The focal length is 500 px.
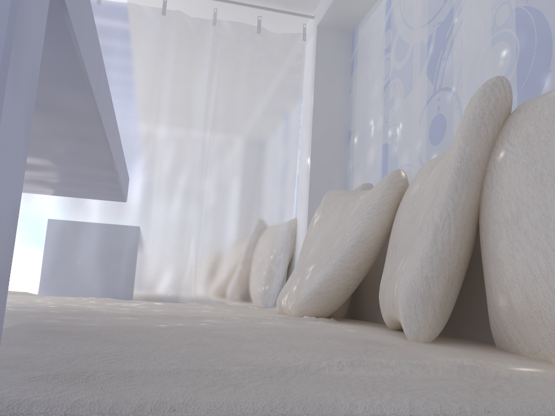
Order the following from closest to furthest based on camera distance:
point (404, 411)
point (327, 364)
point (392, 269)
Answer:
point (404, 411) < point (327, 364) < point (392, 269)

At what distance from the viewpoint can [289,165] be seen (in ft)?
8.46

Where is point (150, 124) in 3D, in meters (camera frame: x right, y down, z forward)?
(-0.62, -0.41, 2.44)

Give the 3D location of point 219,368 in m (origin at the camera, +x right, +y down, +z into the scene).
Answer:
(-0.05, 0.15, 0.47)

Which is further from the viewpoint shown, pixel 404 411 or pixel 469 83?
pixel 469 83

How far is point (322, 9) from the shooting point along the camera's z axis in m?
2.60

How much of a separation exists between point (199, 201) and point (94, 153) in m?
1.64

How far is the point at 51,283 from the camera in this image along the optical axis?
221cm

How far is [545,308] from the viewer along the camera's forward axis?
714 millimetres

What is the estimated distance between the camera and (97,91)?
0.59 metres

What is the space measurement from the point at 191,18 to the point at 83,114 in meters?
2.16

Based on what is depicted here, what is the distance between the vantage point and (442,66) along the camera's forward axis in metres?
1.77

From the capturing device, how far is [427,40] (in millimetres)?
1892

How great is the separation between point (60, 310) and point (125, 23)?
177 cm

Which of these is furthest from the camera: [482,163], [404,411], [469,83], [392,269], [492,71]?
[469,83]

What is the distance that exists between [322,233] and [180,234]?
931 millimetres

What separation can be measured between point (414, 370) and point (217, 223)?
6.47 feet

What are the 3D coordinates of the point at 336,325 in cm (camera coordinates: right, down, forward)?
(13, 26, 112)

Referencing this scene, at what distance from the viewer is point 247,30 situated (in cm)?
264

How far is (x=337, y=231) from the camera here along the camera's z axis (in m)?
1.53

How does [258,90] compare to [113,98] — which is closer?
[113,98]

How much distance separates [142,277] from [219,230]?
42cm
